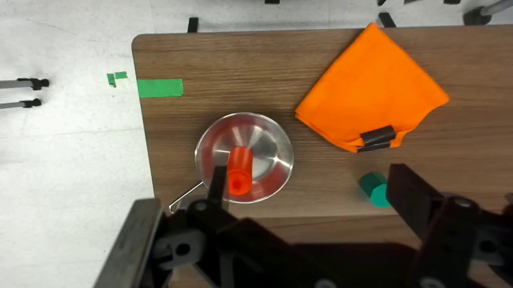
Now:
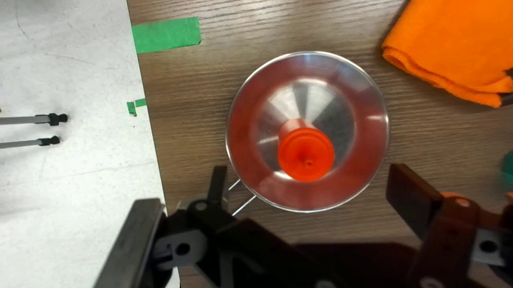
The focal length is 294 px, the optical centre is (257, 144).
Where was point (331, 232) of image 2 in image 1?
[258, 213]
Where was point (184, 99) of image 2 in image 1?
[170, 128]
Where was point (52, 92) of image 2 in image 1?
[33, 57]
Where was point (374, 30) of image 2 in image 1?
[292, 99]
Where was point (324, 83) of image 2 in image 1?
[259, 128]
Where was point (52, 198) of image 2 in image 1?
[34, 153]
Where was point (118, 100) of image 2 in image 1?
[98, 71]
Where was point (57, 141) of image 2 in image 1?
[39, 103]
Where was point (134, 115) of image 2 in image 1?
[114, 86]
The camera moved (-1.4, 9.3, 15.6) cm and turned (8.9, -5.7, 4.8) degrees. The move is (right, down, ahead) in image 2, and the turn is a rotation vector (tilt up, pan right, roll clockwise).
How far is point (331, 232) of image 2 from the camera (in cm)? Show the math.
In image 1: (258, 213)
Lens distortion: small
Without the rotation = (258, 213) rotated by (-8.9, 5.7, -4.8) degrees = (296, 262)
Parallax in x = 296 - 331 = -35 px
Pixels from centre = 296 - 257 = 39 px
Depth = (focal length * move right - pixels from centre * move ahead) / parallax = (294 * (-1.4) - 39 * 15.6) / (-35) = (-411.6 - 608.4) / (-35) = -1020 / (-35) = 29.1 cm
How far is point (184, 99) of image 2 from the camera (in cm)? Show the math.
In image 1: (170, 128)
Lens distortion: small
Without the rotation = (170, 128) rotated by (-8.9, 5.7, -4.8) degrees = (202, 180)
Parallax in y = 180 - 99 = 81 px
Pixels from centre = 180 - 144 = 36 px
Depth = (focal length * move down - pixels from centre * move ahead) / parallax = (294 * 9.3 - 36 * 15.6) / 81 = (2734.2 - 561.6) / 81 = 2172.6 / 81 = 26.8 cm
